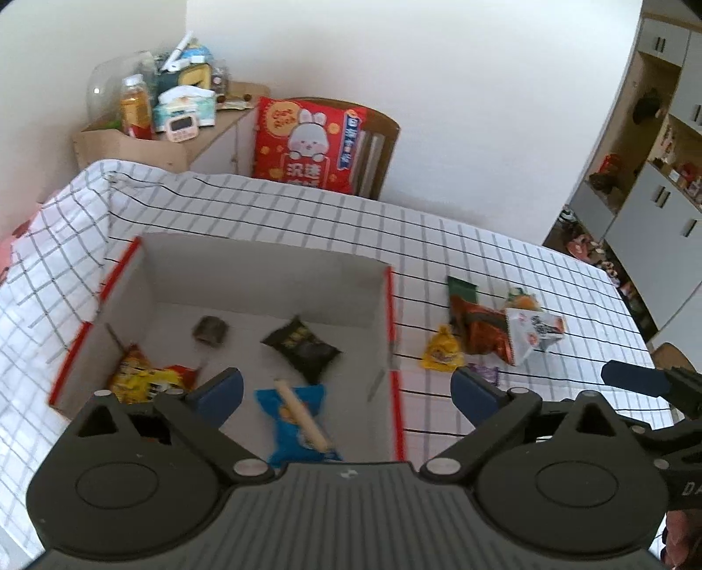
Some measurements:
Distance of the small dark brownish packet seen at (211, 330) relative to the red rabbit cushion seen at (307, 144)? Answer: 0.81 m
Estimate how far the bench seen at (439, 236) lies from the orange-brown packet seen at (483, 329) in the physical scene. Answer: 0.24 m
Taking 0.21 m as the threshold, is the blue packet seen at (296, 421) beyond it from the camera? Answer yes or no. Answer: Yes
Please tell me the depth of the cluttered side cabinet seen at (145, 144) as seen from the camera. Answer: 0.53 m
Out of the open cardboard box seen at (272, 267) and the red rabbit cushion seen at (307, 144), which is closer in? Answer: The open cardboard box
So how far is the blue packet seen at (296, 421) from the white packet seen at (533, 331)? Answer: 0.31 m
